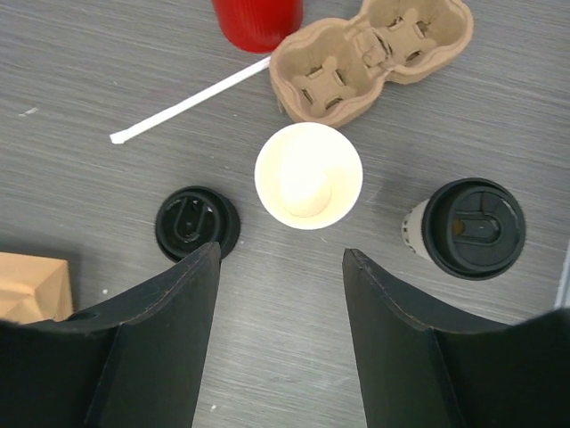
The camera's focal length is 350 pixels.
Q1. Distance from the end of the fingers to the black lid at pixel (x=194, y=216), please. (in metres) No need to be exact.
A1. approximately 0.24 metres

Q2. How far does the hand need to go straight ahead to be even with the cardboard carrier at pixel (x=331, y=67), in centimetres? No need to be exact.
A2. approximately 30 centimetres

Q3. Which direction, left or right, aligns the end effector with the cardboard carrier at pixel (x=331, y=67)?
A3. right

